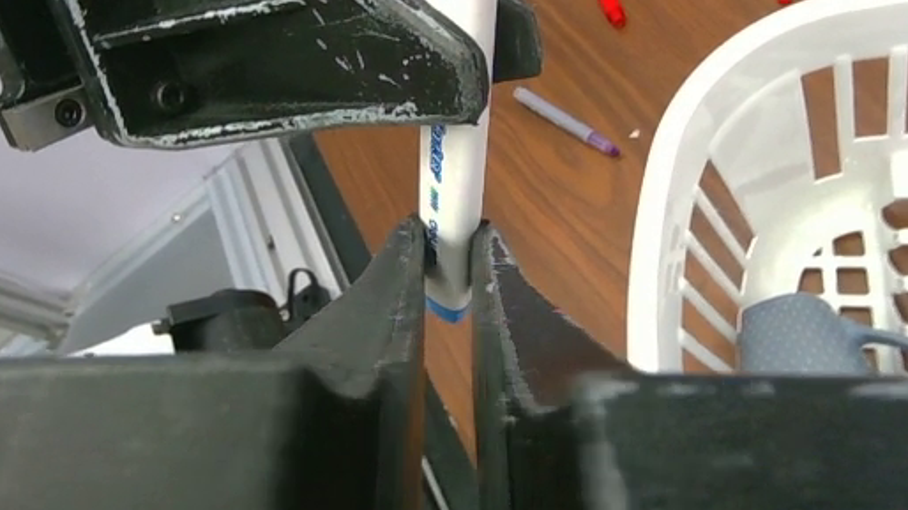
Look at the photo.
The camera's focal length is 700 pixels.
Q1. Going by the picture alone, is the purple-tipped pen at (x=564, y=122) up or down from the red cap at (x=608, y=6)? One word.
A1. down

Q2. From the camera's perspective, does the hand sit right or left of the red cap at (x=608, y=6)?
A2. left

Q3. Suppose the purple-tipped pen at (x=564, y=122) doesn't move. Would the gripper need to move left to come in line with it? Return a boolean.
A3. false

